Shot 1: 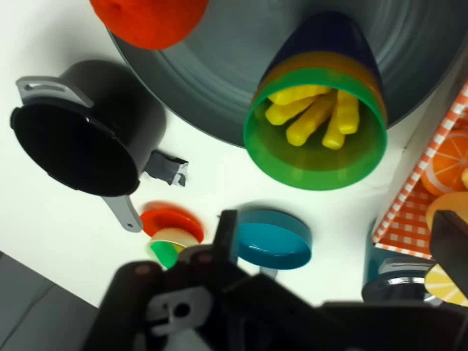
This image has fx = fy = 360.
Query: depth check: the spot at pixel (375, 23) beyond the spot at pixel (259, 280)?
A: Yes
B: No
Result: A
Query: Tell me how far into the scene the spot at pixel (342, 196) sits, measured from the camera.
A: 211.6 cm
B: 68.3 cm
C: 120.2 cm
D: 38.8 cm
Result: D
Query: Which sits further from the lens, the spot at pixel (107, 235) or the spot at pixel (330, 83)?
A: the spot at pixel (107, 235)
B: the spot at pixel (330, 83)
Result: A
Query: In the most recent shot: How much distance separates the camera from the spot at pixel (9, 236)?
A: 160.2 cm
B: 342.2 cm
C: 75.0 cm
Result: C
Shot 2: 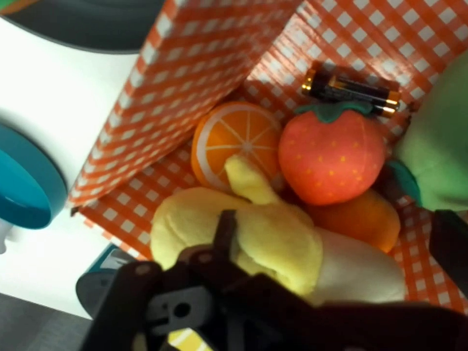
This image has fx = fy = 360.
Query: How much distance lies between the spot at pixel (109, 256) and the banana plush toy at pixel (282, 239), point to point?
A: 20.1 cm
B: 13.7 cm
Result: B
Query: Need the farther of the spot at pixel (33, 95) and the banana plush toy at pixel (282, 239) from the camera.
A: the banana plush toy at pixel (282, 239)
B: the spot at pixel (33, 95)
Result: B
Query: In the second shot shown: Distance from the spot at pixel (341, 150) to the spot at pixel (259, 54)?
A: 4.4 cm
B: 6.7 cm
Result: B
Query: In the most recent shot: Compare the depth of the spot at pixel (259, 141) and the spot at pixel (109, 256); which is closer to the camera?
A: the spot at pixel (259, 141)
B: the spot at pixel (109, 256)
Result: A
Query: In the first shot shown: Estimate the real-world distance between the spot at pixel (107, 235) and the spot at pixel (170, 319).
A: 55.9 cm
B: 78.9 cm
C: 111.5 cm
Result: A
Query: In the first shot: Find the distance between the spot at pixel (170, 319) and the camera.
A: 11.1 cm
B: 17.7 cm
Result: A
